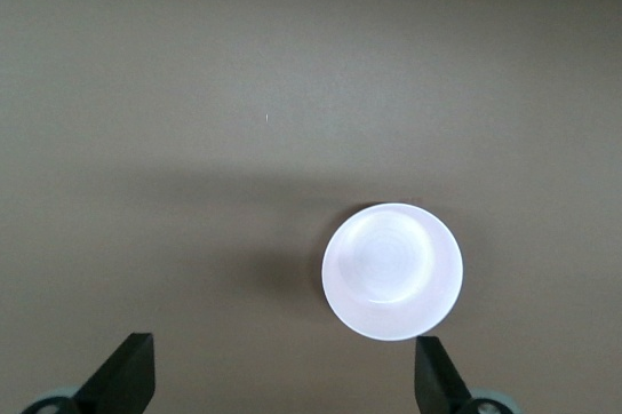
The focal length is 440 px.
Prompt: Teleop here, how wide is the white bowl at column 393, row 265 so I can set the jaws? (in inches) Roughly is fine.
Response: 5 in

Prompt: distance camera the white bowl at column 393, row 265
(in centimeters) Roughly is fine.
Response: 42 cm

